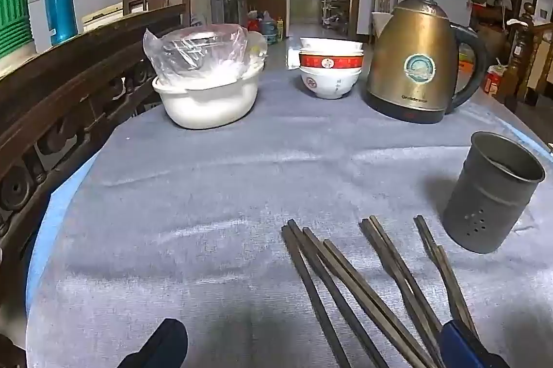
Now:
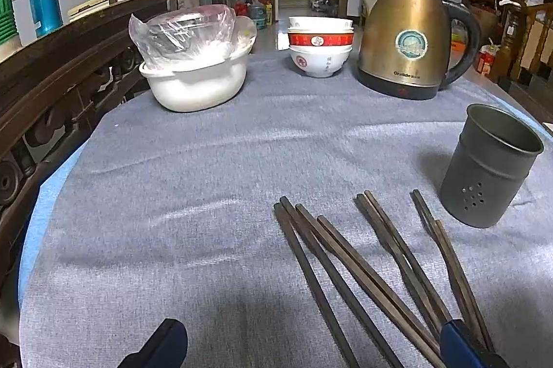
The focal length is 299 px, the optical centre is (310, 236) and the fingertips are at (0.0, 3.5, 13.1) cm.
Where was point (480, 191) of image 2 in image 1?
[482, 218]
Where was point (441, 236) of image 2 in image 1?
[443, 261]
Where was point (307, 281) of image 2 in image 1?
[312, 302]
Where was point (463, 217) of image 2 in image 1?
[465, 243]
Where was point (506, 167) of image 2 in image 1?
[508, 194]
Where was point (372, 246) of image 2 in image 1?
[375, 270]
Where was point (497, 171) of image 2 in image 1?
[499, 199]
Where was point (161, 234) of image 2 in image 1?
[170, 250]
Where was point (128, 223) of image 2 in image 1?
[138, 237]
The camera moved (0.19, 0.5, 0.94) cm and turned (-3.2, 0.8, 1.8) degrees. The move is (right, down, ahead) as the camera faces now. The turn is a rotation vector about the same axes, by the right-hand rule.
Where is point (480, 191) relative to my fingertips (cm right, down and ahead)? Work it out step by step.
Same point in image 1: (482, 218)
Lens distortion: too large to triangulate
Estimated depth ~ 25.0 cm
Right of the camera ~ 16.2 cm
Down from the camera ~ -4.3 cm
From the fingertips = (right, down, depth) - fingertips = (16.2, -4.3, 25.0) - (0.0, 3.5, 13.1) = (16.2, -7.8, 11.9) cm
Would closing now pinch that exact spot? no
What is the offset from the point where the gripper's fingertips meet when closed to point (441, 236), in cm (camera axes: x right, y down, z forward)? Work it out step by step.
Same point in image 1: (443, 261)
Lens distortion: small
With the camera's turn undone = (443, 261) rotated by (3.2, -0.8, -1.8) degrees = (438, 240)
Shift in y = 240 - 236 = 4 px, too small to triangulate
Estimated depth ~ 26.5 cm
Right of the camera ~ 12.4 cm
Down from the camera ~ 0.0 cm
From the fingertips = (right, down, depth) - fingertips = (12.4, 0.0, 26.5) - (0.0, 3.5, 13.1) = (12.4, -3.5, 13.4) cm
Would closing now pinch that exact spot? no
